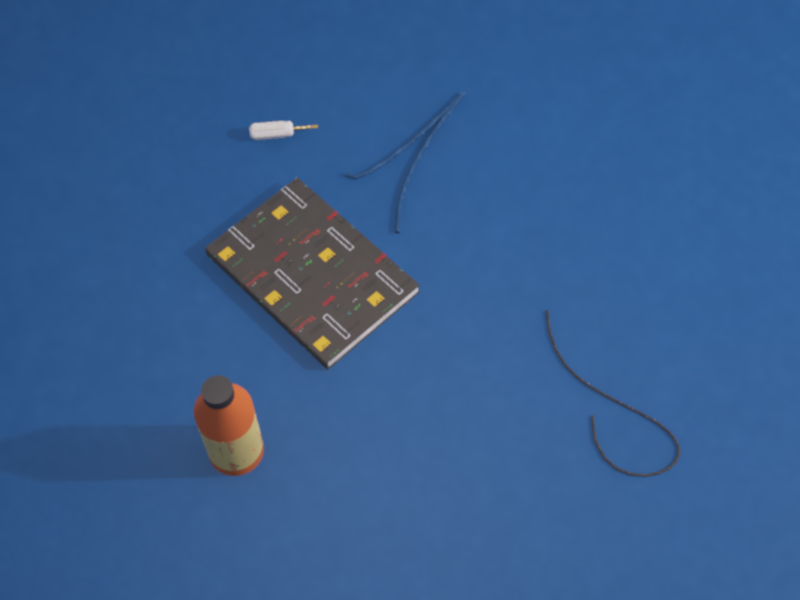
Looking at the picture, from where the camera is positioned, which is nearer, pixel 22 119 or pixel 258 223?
pixel 258 223

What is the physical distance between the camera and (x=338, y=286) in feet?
4.433

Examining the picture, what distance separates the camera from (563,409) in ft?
4.241

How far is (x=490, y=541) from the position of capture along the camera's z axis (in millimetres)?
1221

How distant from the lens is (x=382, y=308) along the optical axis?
1.337 meters

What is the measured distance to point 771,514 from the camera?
4.046 feet

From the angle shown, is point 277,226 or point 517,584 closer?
point 517,584

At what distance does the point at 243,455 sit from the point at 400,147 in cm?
44.6

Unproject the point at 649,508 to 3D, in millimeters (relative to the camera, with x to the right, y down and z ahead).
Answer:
(255, 213, 1237)

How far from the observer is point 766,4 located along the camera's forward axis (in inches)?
62.13

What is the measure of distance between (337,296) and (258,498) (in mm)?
243

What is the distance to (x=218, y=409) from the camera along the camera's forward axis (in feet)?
3.762

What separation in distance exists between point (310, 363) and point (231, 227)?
0.634ft

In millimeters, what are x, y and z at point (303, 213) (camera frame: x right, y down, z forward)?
(-112, -100, 1400)

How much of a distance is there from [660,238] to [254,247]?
0.468 metres

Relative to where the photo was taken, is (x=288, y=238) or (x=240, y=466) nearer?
(x=240, y=466)

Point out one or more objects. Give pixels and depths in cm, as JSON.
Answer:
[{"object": "book", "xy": [312, 272], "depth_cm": 136.0}, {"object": "bottle", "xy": [228, 426], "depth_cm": 116.3}]

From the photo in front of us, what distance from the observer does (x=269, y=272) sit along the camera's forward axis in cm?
136.1
